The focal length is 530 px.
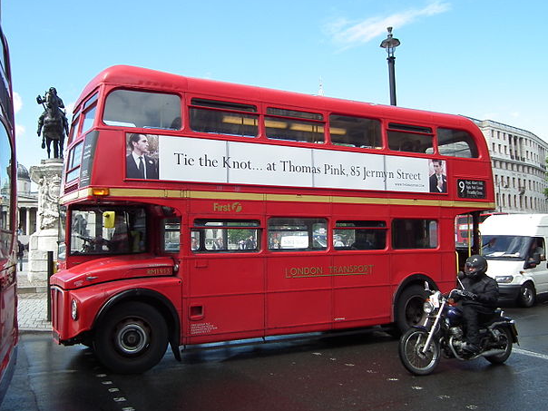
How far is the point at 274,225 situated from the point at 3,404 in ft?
15.0

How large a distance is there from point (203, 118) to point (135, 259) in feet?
7.78

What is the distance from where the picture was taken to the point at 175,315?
7.60 metres

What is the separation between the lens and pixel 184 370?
7.71 m

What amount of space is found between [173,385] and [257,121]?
13.7 feet

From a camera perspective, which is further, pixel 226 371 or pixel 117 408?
pixel 226 371

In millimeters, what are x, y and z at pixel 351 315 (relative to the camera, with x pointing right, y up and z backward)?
(1356, -1926, -9472)

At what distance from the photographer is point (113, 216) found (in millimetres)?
8252

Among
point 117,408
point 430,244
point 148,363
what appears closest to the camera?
point 117,408

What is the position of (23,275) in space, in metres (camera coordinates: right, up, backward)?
(-10.44, -2.91, -21.71)

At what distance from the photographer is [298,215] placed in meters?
8.94

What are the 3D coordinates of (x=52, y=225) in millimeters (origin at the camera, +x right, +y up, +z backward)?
(-7764, -699, -18297)

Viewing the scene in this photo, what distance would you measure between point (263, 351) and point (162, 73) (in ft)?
15.9

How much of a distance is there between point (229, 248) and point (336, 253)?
204 centimetres

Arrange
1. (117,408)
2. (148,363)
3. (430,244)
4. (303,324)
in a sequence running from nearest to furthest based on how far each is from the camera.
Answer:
(117,408)
(148,363)
(303,324)
(430,244)

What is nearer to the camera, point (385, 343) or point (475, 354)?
point (475, 354)

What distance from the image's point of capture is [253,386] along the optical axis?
686cm

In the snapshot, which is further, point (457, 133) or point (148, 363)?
point (457, 133)

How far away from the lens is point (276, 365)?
8113mm

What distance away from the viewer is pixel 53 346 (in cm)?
952

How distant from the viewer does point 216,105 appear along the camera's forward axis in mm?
8208

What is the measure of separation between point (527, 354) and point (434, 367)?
2421 millimetres

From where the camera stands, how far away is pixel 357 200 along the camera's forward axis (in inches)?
376
